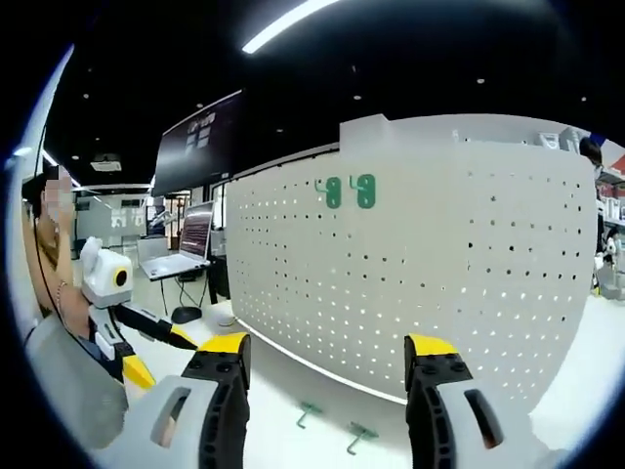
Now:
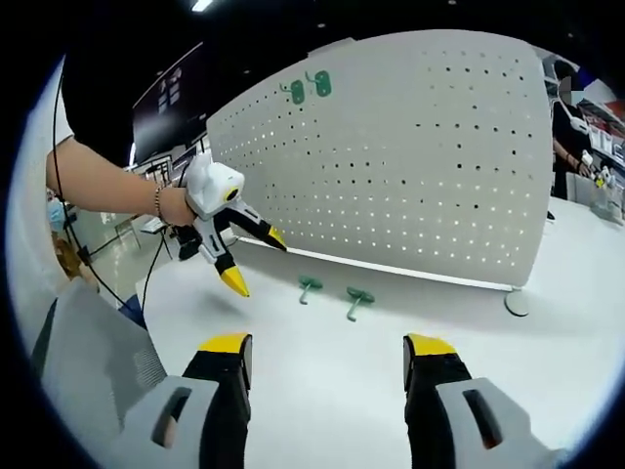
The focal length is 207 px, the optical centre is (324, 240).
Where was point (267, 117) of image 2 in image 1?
[292, 212]
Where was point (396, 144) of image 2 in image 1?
[439, 285]
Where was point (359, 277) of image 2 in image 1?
[365, 406]
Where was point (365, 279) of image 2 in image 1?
[371, 409]
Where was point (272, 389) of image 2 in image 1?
out of view
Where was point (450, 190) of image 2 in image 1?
[483, 337]
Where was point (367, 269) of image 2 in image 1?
[374, 396]
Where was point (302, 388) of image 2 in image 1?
out of view
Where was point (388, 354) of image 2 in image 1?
out of view
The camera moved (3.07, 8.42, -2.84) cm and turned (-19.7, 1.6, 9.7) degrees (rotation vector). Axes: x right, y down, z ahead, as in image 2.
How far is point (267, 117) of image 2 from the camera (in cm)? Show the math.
Match in image 1: (292, 212)
Lens distortion: too large to triangulate
Depth ~ 33.3 cm
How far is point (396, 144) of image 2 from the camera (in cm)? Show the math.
Match in image 1: (439, 285)
Lens distortion: too large to triangulate
Depth ~ 24.1 cm
